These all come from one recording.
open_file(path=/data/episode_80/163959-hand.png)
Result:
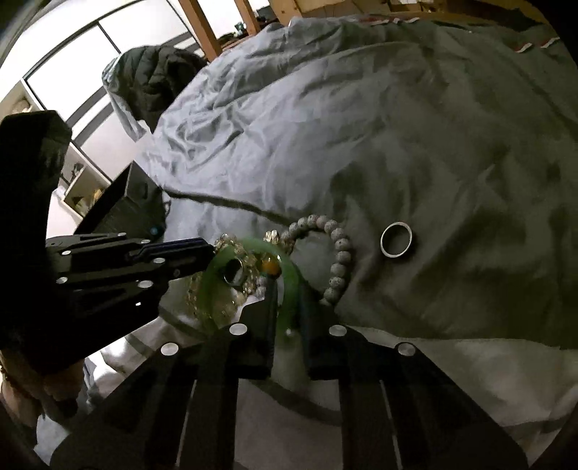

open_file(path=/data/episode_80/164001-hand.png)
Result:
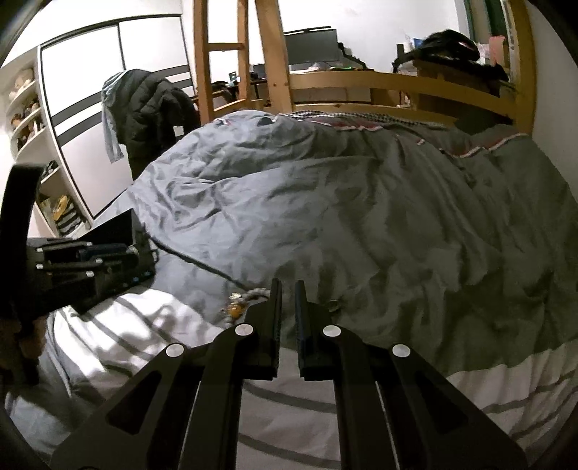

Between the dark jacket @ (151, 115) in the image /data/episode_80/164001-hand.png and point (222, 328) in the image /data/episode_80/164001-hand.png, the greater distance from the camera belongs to the dark jacket @ (151, 115) in the image /data/episode_80/164001-hand.png.
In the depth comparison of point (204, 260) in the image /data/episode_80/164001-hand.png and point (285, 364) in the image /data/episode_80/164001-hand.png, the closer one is point (285, 364) in the image /data/episode_80/164001-hand.png.
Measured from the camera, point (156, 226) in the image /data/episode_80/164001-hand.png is 0.36 m away.
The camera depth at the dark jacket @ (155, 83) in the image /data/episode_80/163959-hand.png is 0.88 m.
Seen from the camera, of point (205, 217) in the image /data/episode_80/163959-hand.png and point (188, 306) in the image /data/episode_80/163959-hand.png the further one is point (205, 217) in the image /data/episode_80/163959-hand.png.
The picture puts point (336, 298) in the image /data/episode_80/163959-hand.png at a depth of 0.11 m.
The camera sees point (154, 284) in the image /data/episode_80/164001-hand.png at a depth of 0.27 m.
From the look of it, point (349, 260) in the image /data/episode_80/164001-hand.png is 0.25 m from the camera.
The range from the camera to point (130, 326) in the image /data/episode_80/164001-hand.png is 0.21 m.
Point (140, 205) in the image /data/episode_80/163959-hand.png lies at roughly 0.20 m from the camera.
